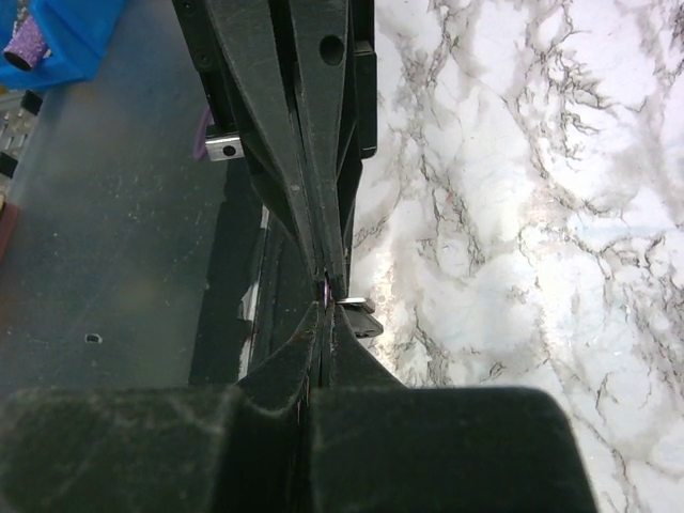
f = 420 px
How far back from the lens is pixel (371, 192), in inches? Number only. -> 16.1
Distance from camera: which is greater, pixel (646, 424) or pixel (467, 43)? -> pixel (467, 43)
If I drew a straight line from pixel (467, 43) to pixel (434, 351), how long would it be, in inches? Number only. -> 12.8
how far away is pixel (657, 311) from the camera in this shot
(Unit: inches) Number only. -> 11.7
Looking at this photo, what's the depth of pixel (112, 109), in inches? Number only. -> 23.5
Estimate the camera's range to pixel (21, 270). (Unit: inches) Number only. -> 20.9
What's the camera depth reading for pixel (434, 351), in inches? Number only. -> 13.2
